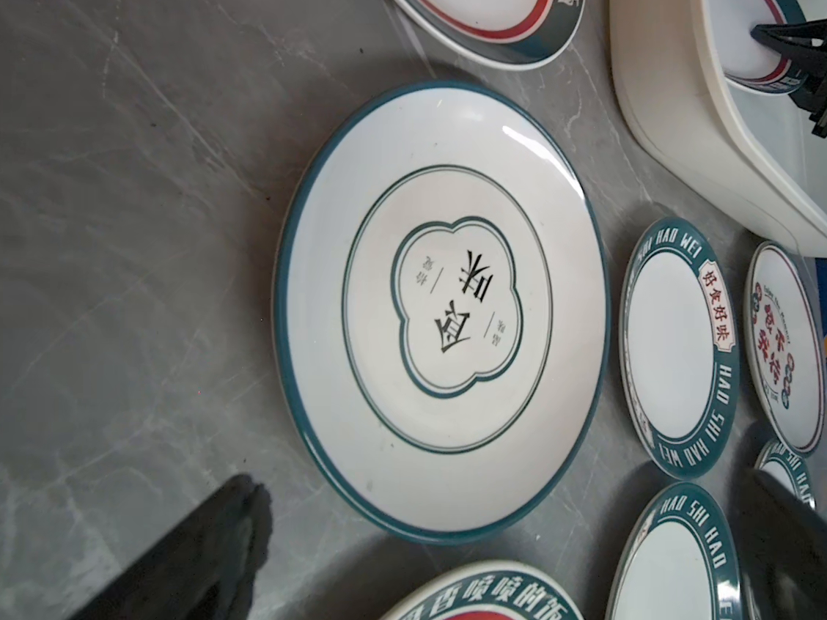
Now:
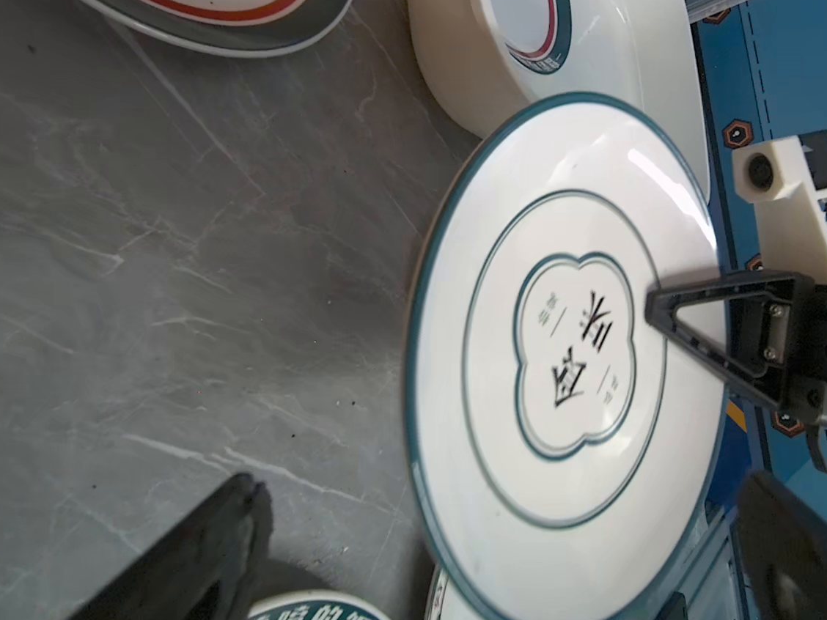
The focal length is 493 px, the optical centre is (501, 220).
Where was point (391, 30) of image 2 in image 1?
[594, 56]
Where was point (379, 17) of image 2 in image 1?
[587, 46]
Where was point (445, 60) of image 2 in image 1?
[649, 86]
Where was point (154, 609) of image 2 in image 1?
on the gripper
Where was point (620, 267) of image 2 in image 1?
moved
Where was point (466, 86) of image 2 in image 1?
[667, 111]
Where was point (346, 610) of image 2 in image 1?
[546, 590]
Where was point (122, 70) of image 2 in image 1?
[412, 72]
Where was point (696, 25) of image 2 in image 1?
out of view
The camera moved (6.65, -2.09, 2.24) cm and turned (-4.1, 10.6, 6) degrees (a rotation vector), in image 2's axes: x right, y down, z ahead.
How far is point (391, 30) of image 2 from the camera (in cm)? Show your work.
Same point in image 1: (594, 56)
Lens distortion: small, but non-square pixels can throw off triangulation
Depth ≈ 35.1 cm
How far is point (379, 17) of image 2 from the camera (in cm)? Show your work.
Same point in image 1: (587, 46)
Lens distortion: small, but non-square pixels can throw off triangulation
Depth ≈ 34.5 cm
